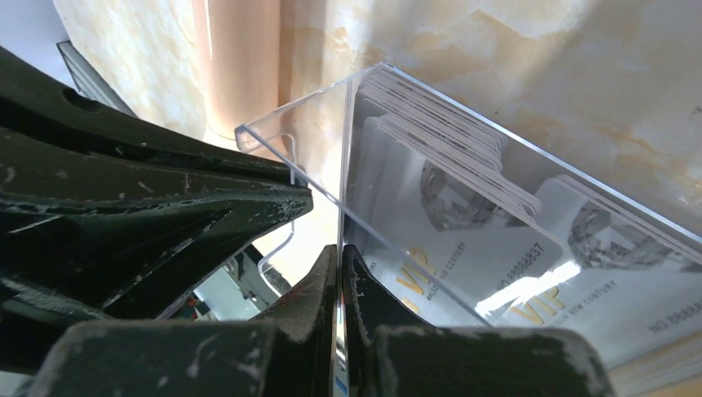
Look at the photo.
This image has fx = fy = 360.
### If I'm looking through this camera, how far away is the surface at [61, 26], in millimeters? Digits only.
480

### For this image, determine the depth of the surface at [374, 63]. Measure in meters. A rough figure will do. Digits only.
0.14

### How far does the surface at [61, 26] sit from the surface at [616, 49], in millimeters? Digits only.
637

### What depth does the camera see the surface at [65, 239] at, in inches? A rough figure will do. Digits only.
4

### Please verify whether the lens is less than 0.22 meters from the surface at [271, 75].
yes

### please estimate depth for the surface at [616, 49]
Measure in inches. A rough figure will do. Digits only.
3

